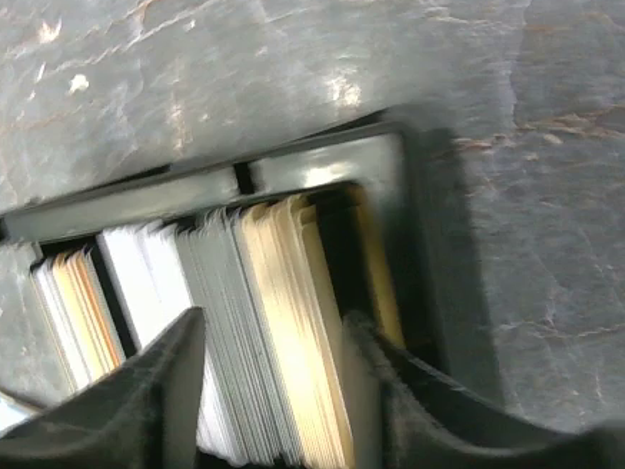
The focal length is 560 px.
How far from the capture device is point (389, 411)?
0.10 meters

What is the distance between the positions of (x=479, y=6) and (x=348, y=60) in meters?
0.04

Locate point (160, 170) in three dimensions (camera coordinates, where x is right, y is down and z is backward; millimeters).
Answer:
(-62, -26, -227)

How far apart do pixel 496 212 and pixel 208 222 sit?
0.290ft

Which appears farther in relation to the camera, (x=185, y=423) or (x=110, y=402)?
(x=185, y=423)

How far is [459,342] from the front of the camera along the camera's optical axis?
194 mm

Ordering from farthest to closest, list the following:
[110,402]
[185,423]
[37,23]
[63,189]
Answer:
1. [63,189]
2. [37,23]
3. [185,423]
4. [110,402]

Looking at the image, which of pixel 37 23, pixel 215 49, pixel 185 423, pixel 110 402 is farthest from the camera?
pixel 37 23

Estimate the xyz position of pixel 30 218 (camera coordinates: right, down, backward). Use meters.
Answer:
(-0.078, -0.005, -0.151)

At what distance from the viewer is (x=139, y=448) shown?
0.280ft

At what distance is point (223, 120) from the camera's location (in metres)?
0.21

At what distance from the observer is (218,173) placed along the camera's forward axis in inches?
4.62

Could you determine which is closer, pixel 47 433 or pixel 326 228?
pixel 47 433

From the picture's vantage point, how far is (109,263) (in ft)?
0.60

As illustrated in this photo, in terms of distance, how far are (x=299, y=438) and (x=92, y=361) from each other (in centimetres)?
8.0

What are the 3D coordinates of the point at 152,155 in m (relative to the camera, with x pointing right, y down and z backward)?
(-0.066, -0.032, -0.227)

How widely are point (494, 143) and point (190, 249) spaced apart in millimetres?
96

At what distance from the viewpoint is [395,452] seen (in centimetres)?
9.5

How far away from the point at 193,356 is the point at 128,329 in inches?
2.22

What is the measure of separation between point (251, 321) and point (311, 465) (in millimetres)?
50

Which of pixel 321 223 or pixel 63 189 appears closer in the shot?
pixel 321 223

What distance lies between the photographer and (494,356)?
190 millimetres

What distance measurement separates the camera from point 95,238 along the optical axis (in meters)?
0.18
